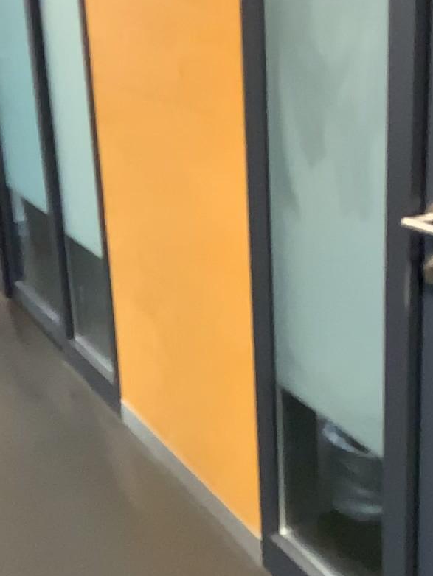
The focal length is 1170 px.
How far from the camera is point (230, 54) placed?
258 centimetres

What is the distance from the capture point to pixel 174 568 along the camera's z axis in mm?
2837

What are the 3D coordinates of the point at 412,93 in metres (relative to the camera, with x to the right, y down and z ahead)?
(0.32, -0.31, 1.92)

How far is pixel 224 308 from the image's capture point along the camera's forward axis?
2.79 meters

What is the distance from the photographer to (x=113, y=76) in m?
3.21

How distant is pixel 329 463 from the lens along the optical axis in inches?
105

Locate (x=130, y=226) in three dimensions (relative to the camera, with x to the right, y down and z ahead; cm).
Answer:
(-24, -17, 335)

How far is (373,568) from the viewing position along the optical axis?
2503 mm

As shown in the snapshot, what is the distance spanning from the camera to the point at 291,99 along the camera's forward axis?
2403 mm

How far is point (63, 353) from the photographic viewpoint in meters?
4.31

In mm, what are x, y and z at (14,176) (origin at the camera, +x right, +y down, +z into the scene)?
(-825, -452, 4839)

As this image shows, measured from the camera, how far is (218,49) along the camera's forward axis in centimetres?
266
